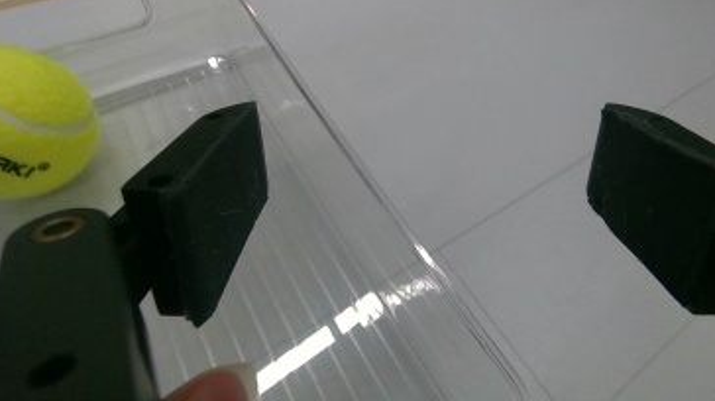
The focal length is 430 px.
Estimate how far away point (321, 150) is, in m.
0.231
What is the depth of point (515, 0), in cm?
33.9
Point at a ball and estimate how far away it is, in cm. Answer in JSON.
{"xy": [28, 120], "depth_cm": 16.8}
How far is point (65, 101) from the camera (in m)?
0.180
